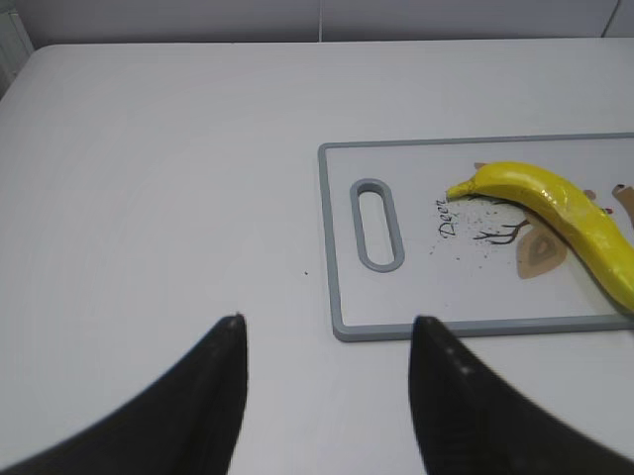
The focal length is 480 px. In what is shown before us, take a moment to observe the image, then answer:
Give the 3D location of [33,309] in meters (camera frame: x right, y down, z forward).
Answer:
(-0.235, 0.070, 0.402)

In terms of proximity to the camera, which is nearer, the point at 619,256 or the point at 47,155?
the point at 619,256

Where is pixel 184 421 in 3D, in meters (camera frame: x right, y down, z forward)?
(-0.020, 0.030, 0.074)

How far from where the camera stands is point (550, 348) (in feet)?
1.228

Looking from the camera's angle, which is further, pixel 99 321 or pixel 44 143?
pixel 44 143

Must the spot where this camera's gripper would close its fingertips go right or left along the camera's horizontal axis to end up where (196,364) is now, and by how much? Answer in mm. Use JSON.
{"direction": "left", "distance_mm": 25}

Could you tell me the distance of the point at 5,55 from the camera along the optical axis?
647 millimetres

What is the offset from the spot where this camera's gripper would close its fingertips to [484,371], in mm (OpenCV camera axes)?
(28, -5, -29)

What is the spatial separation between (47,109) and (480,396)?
2.091ft

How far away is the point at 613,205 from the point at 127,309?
0.451 meters

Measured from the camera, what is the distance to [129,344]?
14.96 inches

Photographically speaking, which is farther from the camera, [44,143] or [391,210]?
[44,143]

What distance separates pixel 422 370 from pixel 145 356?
1.038 feet

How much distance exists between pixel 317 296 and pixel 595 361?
0.709 ft

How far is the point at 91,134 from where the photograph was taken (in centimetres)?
55.3

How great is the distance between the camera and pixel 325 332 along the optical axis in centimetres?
38.5

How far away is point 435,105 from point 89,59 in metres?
0.460

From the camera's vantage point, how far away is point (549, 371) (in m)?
0.362

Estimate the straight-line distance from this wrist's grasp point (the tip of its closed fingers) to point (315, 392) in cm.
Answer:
25.0

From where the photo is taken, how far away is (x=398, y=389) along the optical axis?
0.354m

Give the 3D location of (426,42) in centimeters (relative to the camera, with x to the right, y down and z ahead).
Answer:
(14.7, -25.1, 67.4)

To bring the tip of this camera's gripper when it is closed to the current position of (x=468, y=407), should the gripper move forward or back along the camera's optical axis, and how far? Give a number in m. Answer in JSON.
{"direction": "back", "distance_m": 0.041}

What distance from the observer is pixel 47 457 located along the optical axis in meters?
0.064

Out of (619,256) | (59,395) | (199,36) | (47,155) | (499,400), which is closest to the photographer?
(499,400)

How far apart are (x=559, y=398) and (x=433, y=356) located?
30.7cm

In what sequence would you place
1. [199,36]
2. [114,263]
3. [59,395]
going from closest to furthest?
[59,395]
[114,263]
[199,36]

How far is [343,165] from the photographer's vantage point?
1.673 feet
